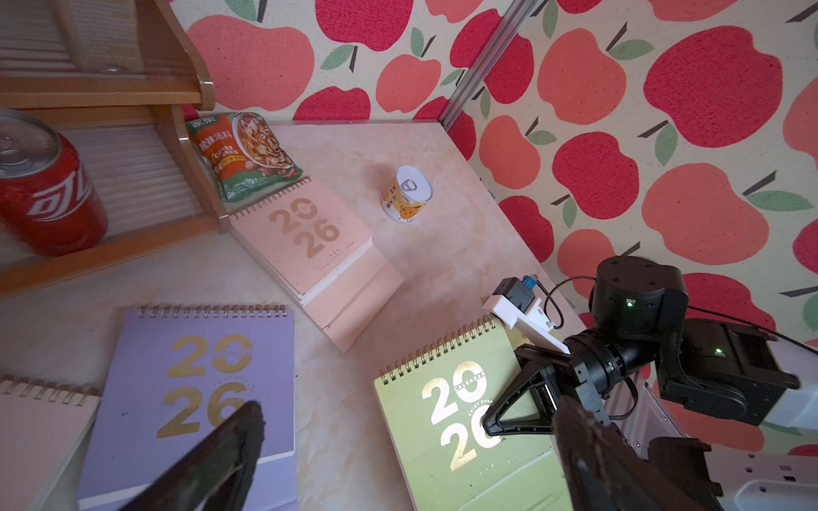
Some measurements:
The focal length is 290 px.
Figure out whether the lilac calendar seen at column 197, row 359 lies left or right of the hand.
left

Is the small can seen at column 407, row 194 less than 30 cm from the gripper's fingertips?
No.

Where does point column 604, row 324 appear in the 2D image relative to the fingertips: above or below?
Above.

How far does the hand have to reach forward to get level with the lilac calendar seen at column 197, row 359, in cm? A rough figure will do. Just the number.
14

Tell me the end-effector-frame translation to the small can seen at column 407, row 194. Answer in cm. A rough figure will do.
right: 1, down: 5, forward: 40

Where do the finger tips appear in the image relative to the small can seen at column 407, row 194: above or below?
Below.

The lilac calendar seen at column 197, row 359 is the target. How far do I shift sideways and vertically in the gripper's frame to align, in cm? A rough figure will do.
left: 20, down: 12

